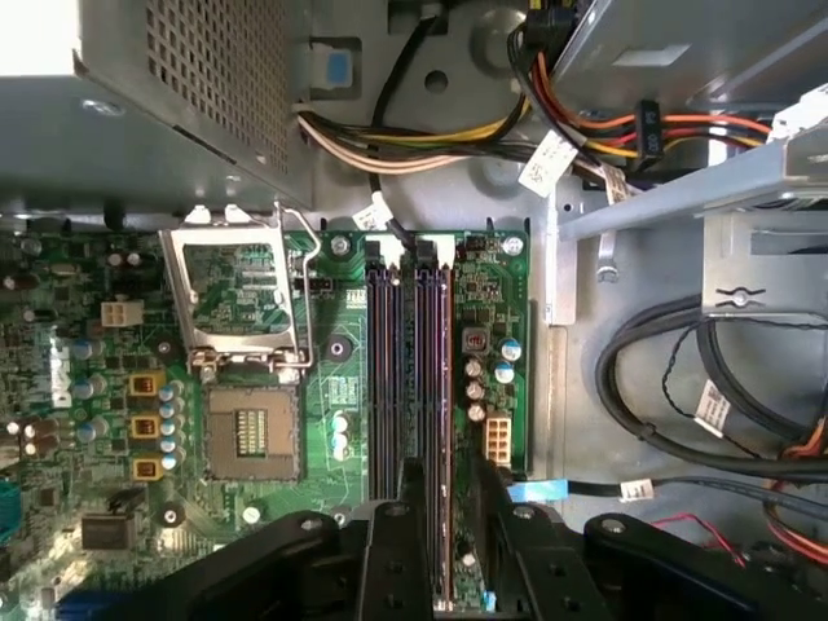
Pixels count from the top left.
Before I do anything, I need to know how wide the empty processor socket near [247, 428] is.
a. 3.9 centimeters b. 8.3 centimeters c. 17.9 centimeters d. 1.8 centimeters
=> a.
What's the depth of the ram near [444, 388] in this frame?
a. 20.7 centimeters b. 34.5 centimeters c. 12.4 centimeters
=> a.
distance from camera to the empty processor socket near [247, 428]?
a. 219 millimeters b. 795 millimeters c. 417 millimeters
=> a.
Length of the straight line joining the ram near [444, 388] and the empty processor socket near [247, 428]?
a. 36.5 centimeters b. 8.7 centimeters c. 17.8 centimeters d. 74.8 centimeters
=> b.
